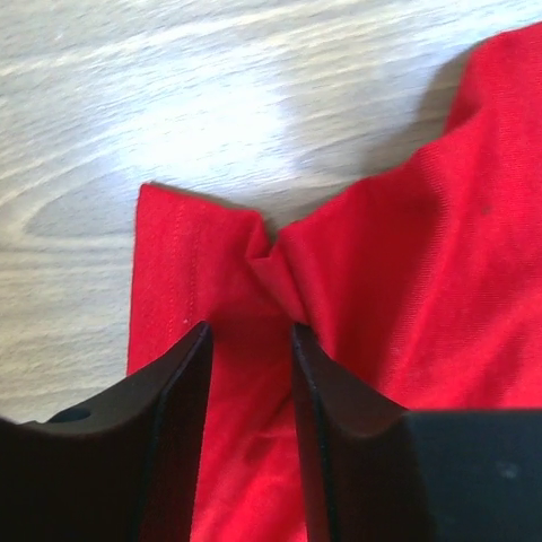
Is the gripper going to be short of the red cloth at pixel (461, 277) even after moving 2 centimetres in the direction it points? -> no
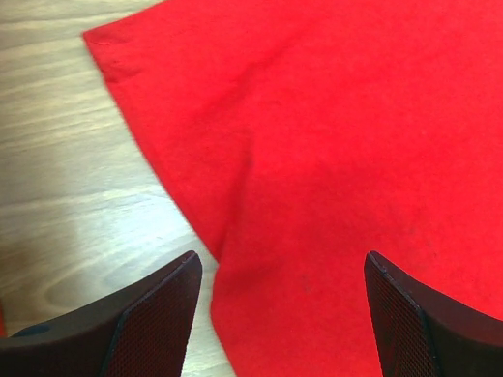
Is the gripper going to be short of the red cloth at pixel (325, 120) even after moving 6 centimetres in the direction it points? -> yes
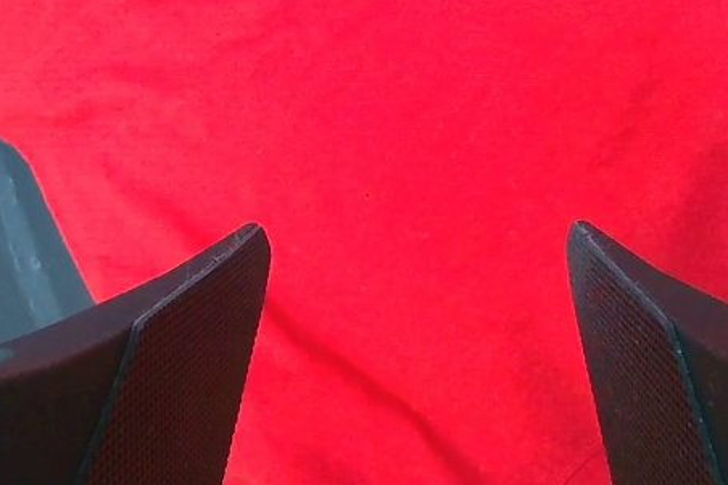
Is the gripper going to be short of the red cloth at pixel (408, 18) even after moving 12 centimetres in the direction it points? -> yes
